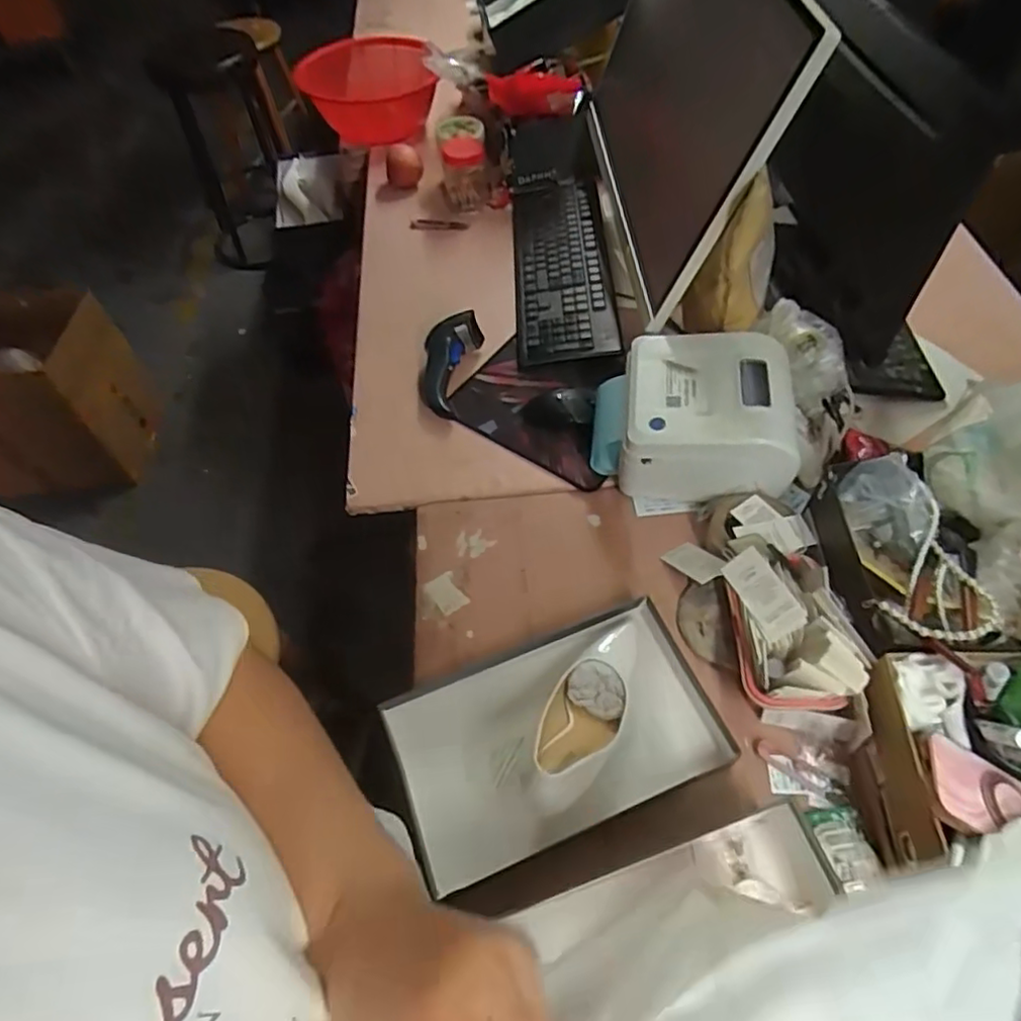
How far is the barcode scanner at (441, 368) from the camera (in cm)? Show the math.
Edge pixels: (472, 310), (432, 412)
Physical span ~ 15.4 cm
Span in the image = sqrt((472 - 432)**2 + (412 - 310)**2) = 110 px
Focal length ~ 640 px
Distance = focal length * physical span / span in the image = 640 * 15.4 / 110 = 89.6 cm
